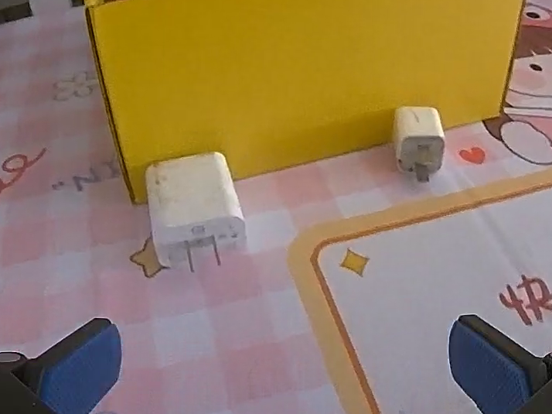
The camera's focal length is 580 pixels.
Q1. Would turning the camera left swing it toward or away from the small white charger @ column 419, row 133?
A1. away from

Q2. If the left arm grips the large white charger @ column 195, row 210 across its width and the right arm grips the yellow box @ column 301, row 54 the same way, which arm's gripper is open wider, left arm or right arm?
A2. right arm

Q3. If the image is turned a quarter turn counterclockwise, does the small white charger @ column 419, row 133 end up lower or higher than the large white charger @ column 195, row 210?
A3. higher

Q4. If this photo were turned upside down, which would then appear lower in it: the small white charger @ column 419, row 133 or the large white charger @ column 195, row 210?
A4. the small white charger

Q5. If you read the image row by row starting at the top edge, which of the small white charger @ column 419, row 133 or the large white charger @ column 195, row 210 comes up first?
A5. the small white charger

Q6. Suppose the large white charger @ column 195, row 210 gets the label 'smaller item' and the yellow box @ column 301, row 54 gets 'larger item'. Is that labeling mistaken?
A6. no

